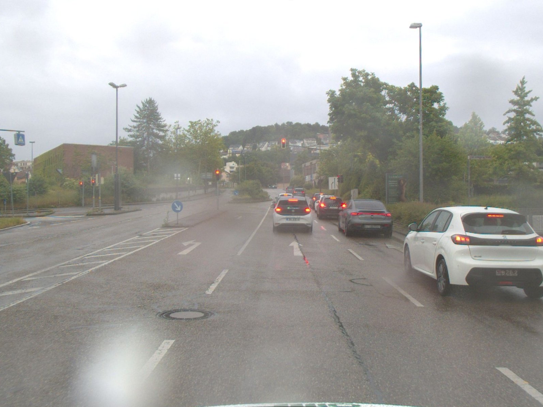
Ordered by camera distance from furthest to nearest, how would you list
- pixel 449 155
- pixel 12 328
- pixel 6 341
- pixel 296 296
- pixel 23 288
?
pixel 449 155 > pixel 23 288 > pixel 296 296 > pixel 12 328 > pixel 6 341

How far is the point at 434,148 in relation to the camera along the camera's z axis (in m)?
30.4

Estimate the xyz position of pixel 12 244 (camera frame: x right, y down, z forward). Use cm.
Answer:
(-872, 130, 1876)

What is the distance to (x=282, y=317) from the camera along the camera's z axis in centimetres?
709

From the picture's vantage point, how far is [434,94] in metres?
39.4

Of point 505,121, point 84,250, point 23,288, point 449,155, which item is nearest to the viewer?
point 23,288

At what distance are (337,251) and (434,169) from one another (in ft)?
52.6

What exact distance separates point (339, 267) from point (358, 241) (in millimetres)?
7310

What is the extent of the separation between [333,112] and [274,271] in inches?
1166

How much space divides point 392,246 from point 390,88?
25.1 m

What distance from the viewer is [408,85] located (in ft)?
131

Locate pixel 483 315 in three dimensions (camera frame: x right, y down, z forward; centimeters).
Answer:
(296, 149, 756)

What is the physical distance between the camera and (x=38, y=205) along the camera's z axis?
6384 cm

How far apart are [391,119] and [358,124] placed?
11.8 feet

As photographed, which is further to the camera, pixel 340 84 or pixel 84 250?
pixel 340 84

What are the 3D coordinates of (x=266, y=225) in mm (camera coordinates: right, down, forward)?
(-276, 1114, 29407)

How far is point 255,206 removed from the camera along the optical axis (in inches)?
2263

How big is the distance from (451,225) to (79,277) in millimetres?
6944

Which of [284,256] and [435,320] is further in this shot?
[284,256]

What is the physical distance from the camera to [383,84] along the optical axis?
1590 inches

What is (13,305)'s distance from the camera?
7956 mm

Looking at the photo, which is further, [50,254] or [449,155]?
[449,155]

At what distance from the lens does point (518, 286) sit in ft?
25.2
